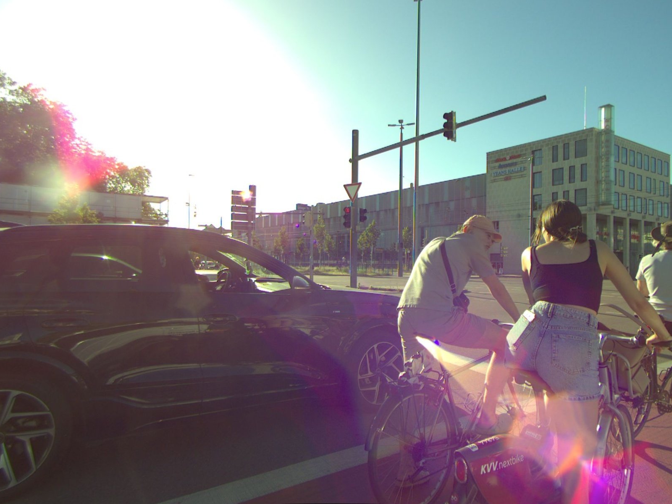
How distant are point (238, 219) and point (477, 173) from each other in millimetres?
55670

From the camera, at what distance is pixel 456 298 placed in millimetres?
2699

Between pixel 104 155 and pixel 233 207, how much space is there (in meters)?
44.2

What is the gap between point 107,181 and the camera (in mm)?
61166

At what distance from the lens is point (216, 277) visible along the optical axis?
15.4ft

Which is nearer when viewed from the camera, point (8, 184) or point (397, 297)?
point (397, 297)

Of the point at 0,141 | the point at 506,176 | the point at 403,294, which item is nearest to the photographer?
the point at 403,294

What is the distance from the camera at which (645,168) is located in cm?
7017

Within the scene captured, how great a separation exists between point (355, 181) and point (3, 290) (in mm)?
14246

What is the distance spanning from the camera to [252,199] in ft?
109

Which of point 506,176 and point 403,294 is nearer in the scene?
point 403,294

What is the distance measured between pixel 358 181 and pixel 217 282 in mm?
12242

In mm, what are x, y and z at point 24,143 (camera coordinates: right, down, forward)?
(-36287, -12153, 48171)

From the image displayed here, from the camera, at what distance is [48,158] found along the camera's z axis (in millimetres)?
48605

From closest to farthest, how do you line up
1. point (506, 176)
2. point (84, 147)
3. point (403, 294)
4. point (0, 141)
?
point (403, 294), point (0, 141), point (84, 147), point (506, 176)

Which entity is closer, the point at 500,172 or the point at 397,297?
the point at 397,297

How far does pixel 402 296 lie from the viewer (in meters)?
2.56

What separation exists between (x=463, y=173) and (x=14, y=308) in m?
81.3

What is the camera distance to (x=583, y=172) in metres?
61.1

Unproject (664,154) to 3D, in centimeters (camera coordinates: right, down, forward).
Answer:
(5882, -1667, 7438)

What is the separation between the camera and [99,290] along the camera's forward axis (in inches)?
109

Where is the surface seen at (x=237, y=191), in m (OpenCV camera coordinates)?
(-7.86, -4.58, 32.82)

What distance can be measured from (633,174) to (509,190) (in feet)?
63.3
